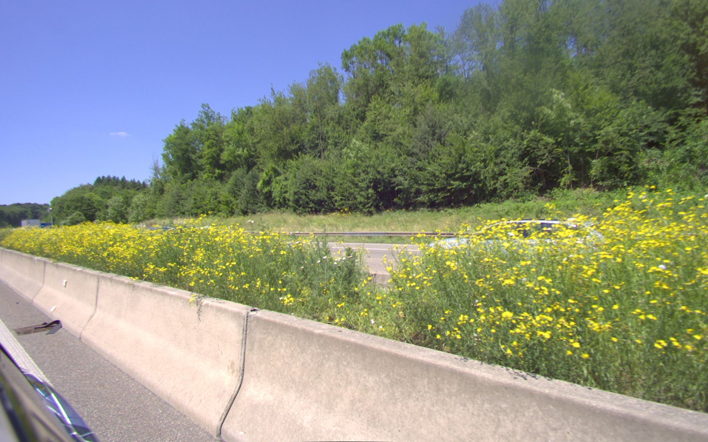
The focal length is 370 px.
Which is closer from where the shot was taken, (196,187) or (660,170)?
(660,170)

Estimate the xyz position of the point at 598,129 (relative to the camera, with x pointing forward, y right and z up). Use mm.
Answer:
(26861, 18241, 6407)

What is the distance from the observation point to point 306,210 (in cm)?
4126

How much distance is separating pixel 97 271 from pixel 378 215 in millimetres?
30791

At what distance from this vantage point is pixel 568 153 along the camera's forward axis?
102ft

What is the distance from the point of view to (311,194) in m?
40.9

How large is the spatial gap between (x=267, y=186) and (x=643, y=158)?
37143 millimetres

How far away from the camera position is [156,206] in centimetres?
7129

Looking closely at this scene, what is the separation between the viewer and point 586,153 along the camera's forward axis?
2854 centimetres

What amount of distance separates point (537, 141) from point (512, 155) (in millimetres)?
2010

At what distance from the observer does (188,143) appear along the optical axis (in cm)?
6889

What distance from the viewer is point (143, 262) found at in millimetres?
4523

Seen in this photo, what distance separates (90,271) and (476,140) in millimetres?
28558

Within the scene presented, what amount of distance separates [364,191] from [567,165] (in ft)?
55.7

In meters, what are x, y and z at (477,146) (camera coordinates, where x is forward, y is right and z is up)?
(29.02, 10.15, 5.63)

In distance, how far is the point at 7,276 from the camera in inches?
379

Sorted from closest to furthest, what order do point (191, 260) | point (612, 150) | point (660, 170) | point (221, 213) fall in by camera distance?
1. point (191, 260)
2. point (660, 170)
3. point (612, 150)
4. point (221, 213)

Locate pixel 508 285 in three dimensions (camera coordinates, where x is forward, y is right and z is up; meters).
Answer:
(8.03, 3.49, -1.39)

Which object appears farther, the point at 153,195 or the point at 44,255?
the point at 153,195

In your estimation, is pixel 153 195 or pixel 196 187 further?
pixel 153 195

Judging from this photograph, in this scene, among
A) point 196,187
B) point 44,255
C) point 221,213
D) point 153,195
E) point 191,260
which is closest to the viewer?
point 191,260

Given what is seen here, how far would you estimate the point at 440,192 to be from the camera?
3252 centimetres

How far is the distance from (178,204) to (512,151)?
178ft
